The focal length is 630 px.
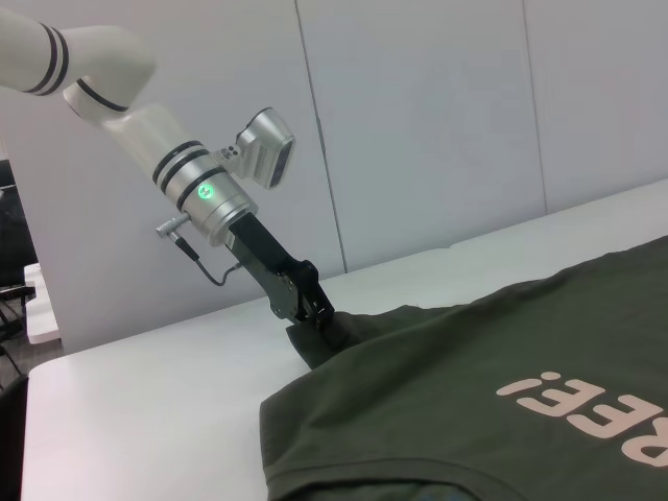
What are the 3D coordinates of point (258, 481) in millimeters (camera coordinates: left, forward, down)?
(53, 412, 148)

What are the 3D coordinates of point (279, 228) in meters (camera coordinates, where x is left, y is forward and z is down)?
(0.088, 0.907, -0.036)

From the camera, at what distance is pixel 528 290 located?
62.9 centimetres

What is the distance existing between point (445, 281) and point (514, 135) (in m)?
0.383

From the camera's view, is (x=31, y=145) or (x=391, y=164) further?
(x=391, y=164)

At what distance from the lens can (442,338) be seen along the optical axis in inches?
21.52

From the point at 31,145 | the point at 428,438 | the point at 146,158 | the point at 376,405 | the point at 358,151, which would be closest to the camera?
the point at 428,438

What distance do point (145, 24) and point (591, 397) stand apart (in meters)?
0.685

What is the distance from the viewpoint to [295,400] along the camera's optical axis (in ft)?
1.602

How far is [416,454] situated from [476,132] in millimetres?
727

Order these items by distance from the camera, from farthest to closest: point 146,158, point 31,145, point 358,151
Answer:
point 358,151
point 31,145
point 146,158

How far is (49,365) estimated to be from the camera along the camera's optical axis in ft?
2.394

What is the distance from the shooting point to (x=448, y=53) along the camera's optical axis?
3.239ft

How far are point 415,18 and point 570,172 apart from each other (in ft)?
1.265

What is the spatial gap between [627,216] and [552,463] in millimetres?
692

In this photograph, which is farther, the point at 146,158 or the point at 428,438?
the point at 146,158

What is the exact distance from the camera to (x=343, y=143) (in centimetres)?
93.3

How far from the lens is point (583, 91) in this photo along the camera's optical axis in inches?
43.24

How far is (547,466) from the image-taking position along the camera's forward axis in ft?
1.168

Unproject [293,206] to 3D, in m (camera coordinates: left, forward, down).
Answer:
(0.067, 0.912, -0.068)

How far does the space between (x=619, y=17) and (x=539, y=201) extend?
35.4 centimetres

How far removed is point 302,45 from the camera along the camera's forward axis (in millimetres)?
893
